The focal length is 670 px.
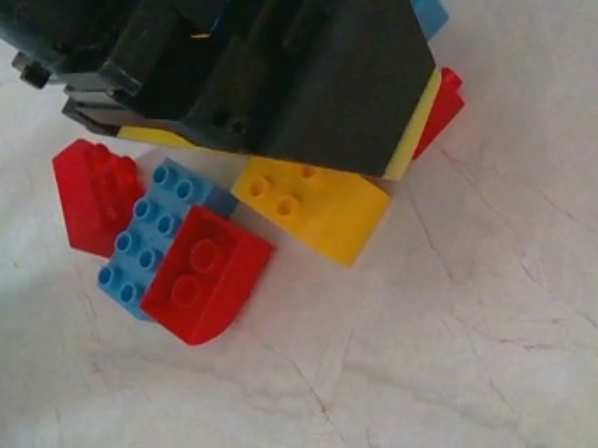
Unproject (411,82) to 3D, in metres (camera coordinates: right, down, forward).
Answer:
(0.030, -0.038, 0.180)

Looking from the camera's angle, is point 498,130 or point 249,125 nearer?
point 249,125

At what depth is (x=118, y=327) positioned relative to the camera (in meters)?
0.31

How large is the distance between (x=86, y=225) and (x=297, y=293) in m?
0.10

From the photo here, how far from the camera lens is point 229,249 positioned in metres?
0.26

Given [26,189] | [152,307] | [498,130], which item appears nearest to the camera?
[498,130]

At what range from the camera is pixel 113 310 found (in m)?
0.31

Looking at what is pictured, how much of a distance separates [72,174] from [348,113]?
0.17m

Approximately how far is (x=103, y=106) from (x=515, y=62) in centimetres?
14.6

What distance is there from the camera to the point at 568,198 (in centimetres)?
21.8

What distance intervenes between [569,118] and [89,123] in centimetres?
17.3

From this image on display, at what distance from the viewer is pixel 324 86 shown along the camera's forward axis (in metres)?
0.16

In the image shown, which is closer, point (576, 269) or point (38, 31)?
point (38, 31)

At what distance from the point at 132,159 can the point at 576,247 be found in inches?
8.07

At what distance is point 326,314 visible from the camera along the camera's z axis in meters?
0.25

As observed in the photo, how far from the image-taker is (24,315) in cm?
34.2

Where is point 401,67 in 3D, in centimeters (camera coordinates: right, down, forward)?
(2.7, -4.1, 17.6)

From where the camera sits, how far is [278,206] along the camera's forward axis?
0.26 meters

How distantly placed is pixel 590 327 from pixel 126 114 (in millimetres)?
151

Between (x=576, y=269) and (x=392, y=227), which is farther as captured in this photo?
(x=392, y=227)

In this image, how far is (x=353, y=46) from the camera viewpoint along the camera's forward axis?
0.17 m

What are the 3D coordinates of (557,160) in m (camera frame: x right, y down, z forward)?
(0.088, -0.022, 0.223)

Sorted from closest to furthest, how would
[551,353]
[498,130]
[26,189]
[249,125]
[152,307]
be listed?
[249,125] < [551,353] < [498,130] < [152,307] < [26,189]
